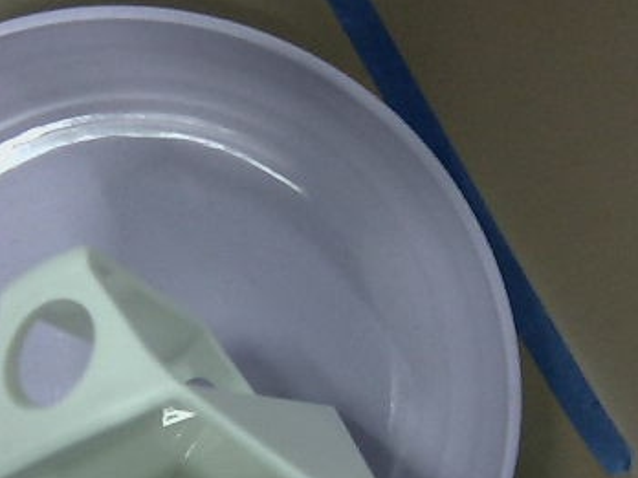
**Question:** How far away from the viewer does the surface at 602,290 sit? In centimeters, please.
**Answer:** 23.3 centimeters.

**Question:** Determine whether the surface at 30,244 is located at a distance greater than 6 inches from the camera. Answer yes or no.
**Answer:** Yes.

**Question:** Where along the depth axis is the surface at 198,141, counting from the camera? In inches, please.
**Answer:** 8.5 inches.

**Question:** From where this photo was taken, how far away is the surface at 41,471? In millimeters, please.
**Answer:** 158 millimeters.

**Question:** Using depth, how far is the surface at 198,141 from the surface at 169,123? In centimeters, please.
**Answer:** 0.9 centimeters.

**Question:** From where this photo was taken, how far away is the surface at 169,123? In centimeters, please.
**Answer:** 21.5 centimeters.

